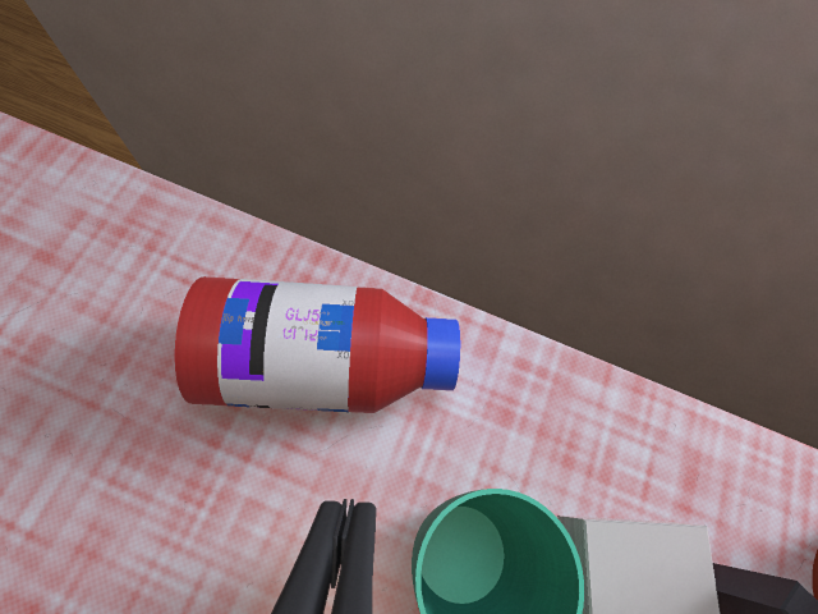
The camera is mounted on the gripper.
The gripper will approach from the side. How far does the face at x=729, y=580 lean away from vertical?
0°.
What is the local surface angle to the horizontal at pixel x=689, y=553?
0°.
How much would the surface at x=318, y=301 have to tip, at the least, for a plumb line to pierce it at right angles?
27°.
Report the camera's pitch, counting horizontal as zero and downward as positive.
69°.
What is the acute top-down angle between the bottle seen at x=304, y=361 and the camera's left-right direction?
2°.
